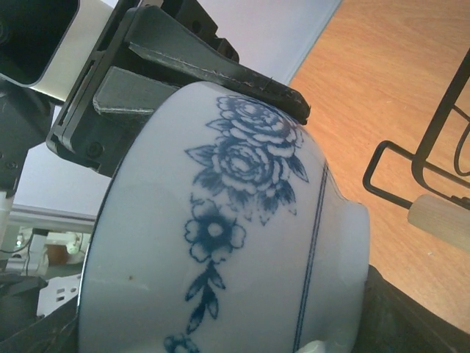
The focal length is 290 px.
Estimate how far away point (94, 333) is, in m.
0.060
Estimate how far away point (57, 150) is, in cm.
12.6
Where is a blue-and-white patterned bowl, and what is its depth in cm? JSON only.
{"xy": [229, 248], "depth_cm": 6.0}
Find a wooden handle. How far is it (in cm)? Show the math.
Position in the image: (436, 216)
Endpoints: (436, 236), (452, 203)
Apparent size = √((452 - 436)² + (236 - 203)²) = 37 px
True size ≈ 1.8 cm
Distance from the camera = focal length · true size / apparent size = 290 · 1.8 / 37 = 14.1 cm
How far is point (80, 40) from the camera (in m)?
0.118
